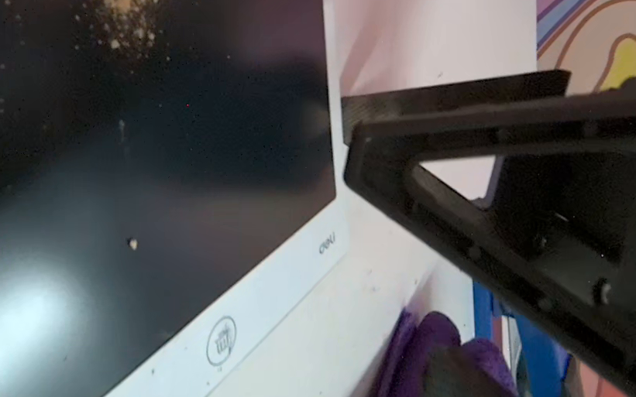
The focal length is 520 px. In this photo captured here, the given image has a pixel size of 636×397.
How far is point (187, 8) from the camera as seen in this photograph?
12.8 centimetres

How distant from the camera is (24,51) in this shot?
3.57 inches

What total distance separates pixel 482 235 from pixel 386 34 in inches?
4.36

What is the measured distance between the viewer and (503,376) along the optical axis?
12.49 inches

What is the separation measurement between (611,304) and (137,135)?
0.111m

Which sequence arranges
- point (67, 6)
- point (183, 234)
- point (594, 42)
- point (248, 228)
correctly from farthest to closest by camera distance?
point (594, 42) > point (248, 228) > point (183, 234) > point (67, 6)

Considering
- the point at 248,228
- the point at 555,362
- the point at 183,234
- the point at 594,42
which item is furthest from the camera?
the point at 594,42

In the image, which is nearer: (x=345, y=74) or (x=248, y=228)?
(x=248, y=228)

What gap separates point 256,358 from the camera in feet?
0.629

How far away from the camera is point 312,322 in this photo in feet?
0.727

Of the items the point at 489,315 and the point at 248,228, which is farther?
the point at 489,315

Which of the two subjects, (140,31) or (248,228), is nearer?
(140,31)

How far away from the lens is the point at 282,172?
183 millimetres

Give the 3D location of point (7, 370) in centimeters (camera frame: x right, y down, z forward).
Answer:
(-6.5, 3.5, 10.5)

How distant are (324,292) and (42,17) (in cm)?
16.0

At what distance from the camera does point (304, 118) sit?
7.37 inches

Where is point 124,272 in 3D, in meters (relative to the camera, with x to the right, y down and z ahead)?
(-0.048, 0.018, 0.129)

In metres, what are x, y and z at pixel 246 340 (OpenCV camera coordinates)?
(-0.025, 0.043, 0.184)

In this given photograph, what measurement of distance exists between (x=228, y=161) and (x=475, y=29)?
0.736 feet

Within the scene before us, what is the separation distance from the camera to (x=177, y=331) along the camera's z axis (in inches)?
5.98

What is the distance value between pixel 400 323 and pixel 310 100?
148mm

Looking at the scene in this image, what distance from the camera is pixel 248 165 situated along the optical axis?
0.165 meters
